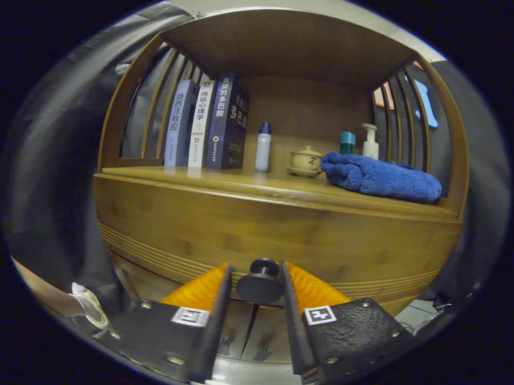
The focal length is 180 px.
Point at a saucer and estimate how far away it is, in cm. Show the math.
Pixel: (299, 171)
Endpoints: (288, 170), (319, 173)
Size in pixels = √((319 - 288)² + (173 - 170)²) = 31 px
Physical size ≈ 7.0 cm
Distance = focal length × physical size / size in pixels = 180 × 7.0 / 31 = 40.6 cm
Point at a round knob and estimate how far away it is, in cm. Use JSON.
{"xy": [258, 286], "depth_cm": 10.9}
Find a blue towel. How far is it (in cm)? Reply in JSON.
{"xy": [363, 174], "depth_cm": 17.9}
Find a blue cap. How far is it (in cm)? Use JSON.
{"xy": [346, 135], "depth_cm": 36.4}
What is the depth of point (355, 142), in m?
0.434
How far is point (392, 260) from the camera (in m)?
0.128
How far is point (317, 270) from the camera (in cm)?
13.7
